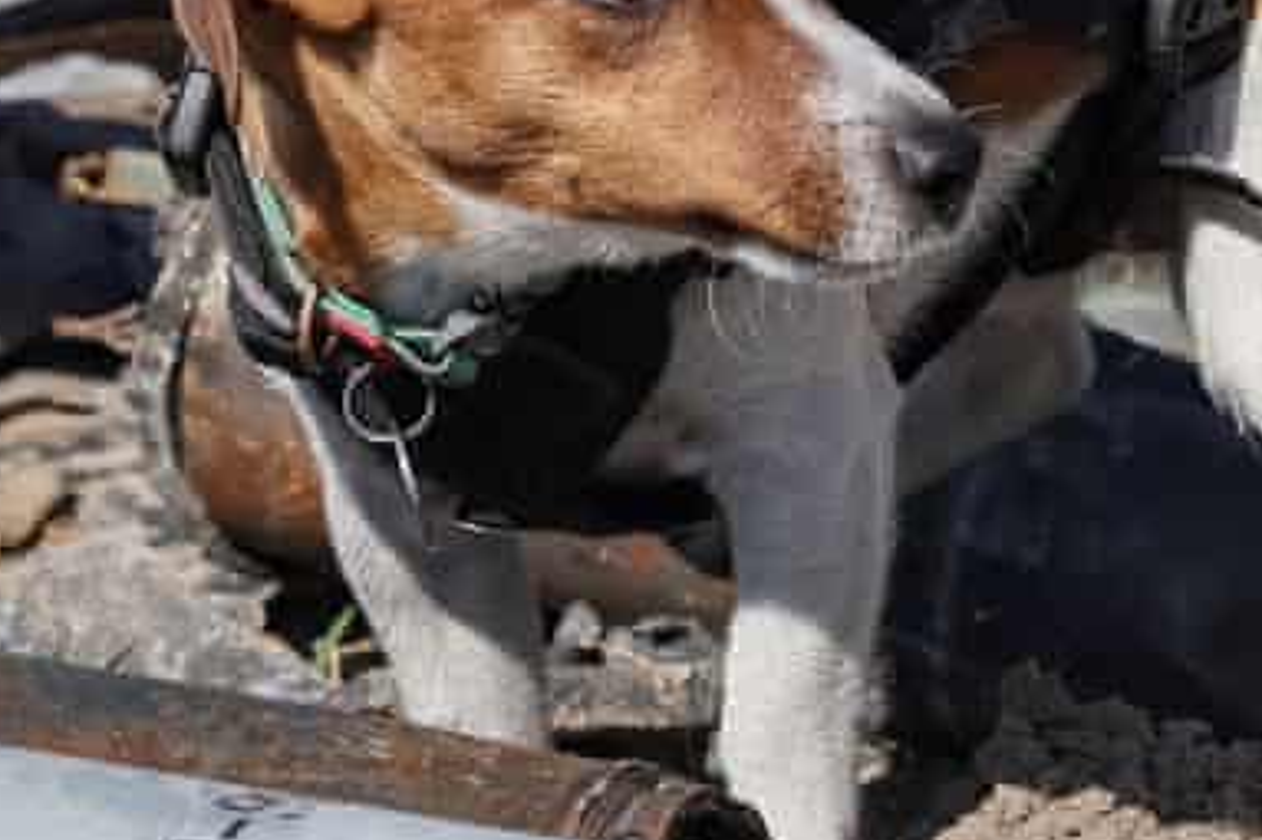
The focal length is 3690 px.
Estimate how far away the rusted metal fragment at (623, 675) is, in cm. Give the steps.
Opposite edges: (549, 685), (717, 685)
Real size ~ 18.5 cm
Size in pixels = 717 - 549 = 168 px
Distance = focal length * real size / size in pixels = 3690 * 18.5 / 168 = 406.3 cm
